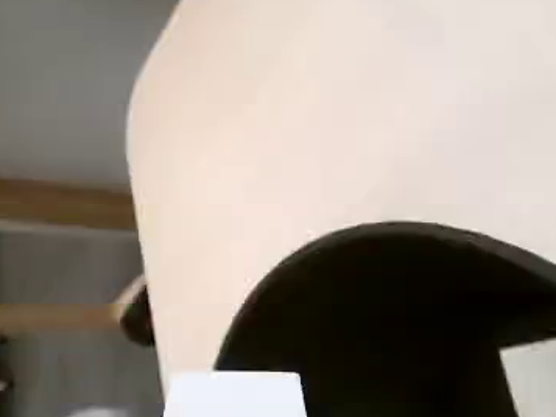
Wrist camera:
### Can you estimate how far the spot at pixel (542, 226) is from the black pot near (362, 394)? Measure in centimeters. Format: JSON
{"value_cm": 8.0}

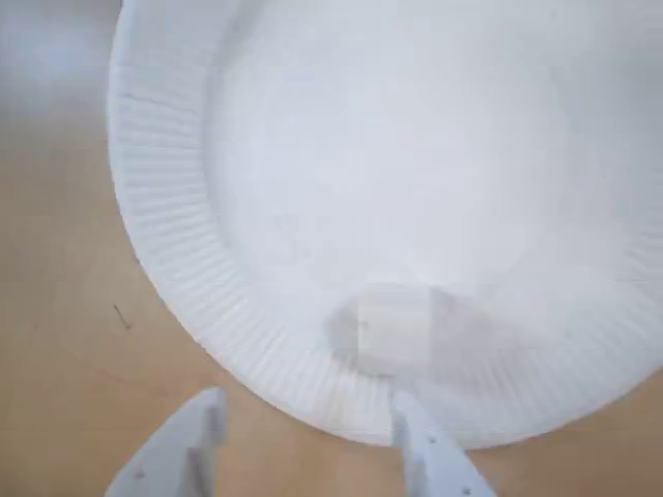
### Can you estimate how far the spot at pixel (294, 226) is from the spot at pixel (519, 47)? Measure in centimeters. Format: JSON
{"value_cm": 9.2}

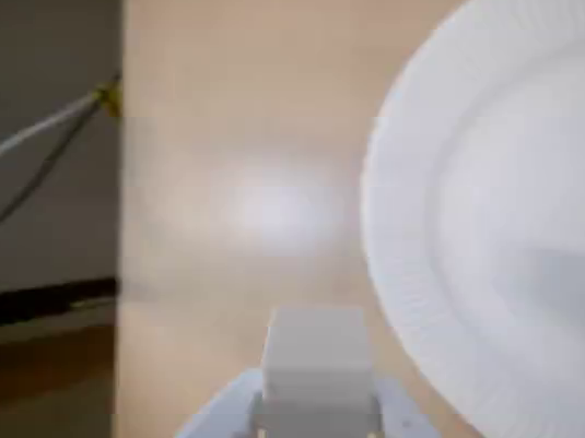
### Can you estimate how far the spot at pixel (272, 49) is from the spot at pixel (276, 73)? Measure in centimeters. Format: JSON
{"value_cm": 1.6}

